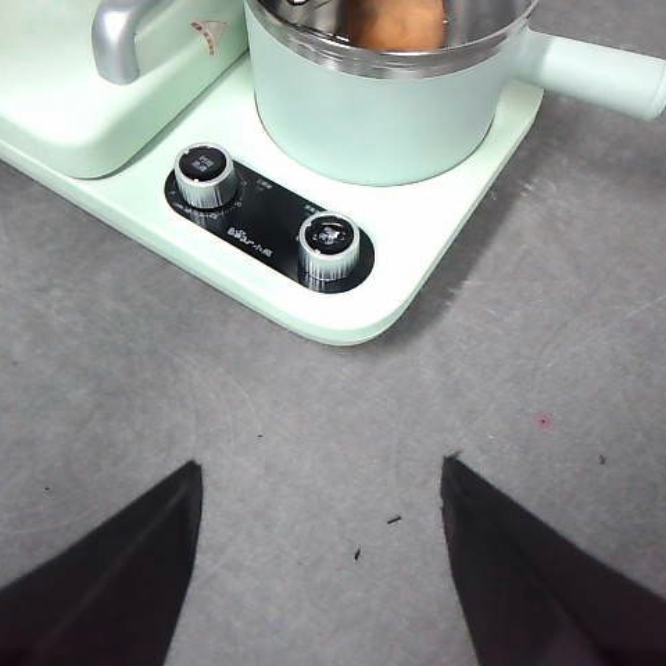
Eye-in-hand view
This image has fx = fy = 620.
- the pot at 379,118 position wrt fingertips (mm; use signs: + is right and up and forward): +30, +57, +240
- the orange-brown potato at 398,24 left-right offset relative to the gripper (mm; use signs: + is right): +41
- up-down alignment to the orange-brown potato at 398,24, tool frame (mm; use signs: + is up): +103
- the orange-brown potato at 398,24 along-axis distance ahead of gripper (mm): 260
